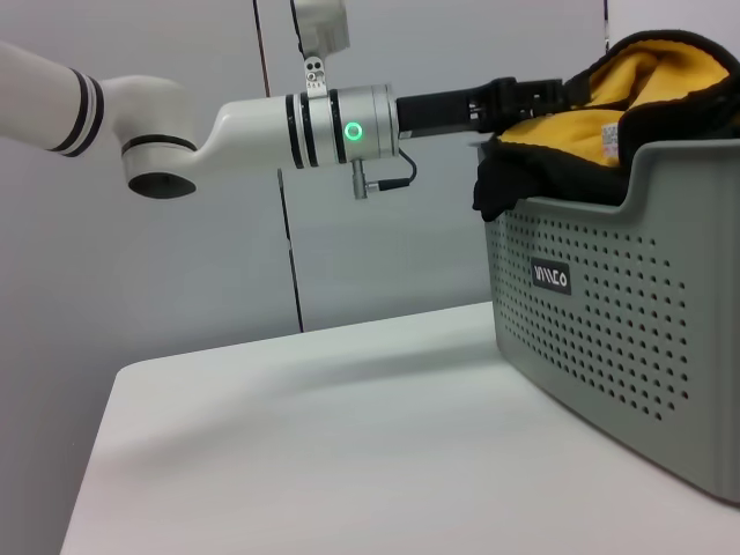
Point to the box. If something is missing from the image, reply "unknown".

column 624, row 301

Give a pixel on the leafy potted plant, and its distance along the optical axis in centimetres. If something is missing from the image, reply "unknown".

unknown

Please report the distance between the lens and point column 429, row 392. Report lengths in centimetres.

59.4 cm

